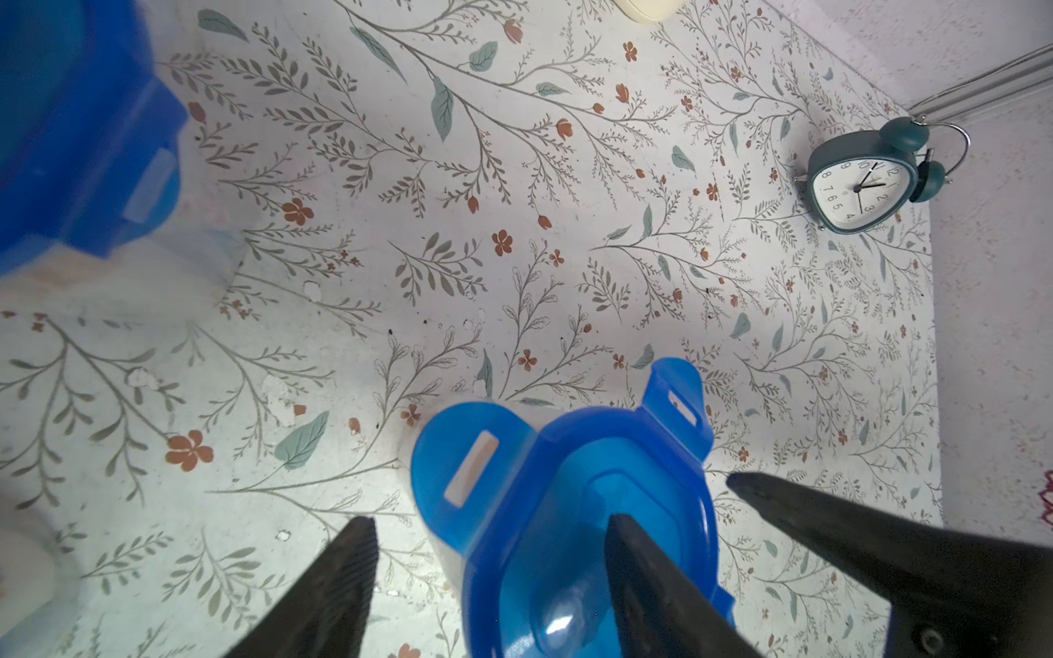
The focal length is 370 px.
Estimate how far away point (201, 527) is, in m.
0.179
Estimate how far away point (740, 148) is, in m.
0.360
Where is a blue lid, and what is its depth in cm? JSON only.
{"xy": [93, 119], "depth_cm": 6.7}
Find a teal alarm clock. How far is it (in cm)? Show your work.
Location: (864, 176)
Edge pixels: (869, 130), (904, 202)
Apparent size = sqrt((904 - 869)**2 + (202 - 130)**2) = 80 px
Actual size ~ 7.4 cm
Distance = focal length * actual size / apparent size = 370 * 7.4 / 80 = 34.2 cm
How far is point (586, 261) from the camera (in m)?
0.277
